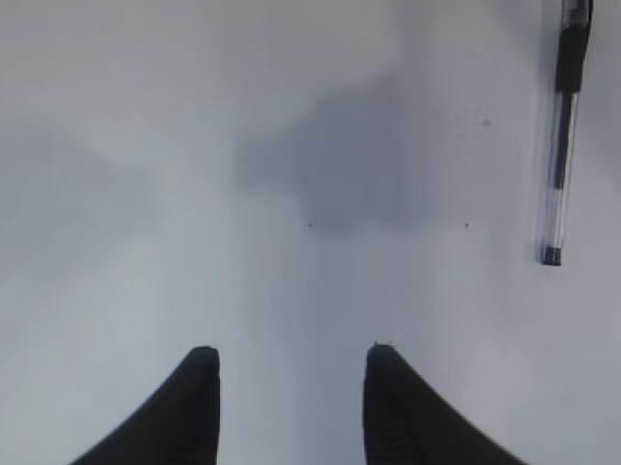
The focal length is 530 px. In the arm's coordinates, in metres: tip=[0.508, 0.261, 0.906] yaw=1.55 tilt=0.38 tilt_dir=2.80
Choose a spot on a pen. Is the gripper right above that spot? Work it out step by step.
Pen: pixel (576, 24)
Spot straight below the gripper: (253, 308)
Offset right in the picture ≈ 0.152 m
Offset up in the picture ≈ 0.135 m
Picture right, in the arm's axes = (cos(yaw), sin(yaw)) = (cos(1.55), sin(1.55)) = (0.021, 1.000)
Picture up, in the arm's axes = (-sin(yaw), cos(yaw)) = (-1.000, 0.021)
Move = offset right × picture right + offset up × picture up = 0.152 × (0.021, 1.000) + 0.135 × (-1.000, 0.021) = (-0.132, 0.155) m
Target = tip + move = (0.508, 0.261) + (-0.132, 0.155) = (0.376, 0.416) m
Length of the move = √((-0.132)² + 0.155²) = 0.204 m
Lined up (within 0.02 m)? 0.204 ≥ 0.02, so no
